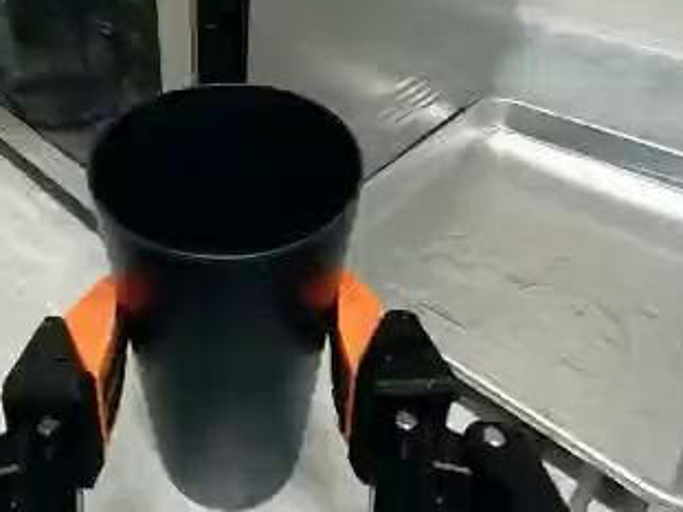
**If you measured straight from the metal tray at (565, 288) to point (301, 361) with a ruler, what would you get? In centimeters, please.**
26.5 cm.

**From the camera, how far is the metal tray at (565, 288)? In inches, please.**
15.1 in.

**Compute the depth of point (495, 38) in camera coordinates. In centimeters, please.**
47.9 cm.

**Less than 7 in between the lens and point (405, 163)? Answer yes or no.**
No.

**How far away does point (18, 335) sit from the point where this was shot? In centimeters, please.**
28.5 cm.

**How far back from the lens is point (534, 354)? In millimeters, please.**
336 mm.

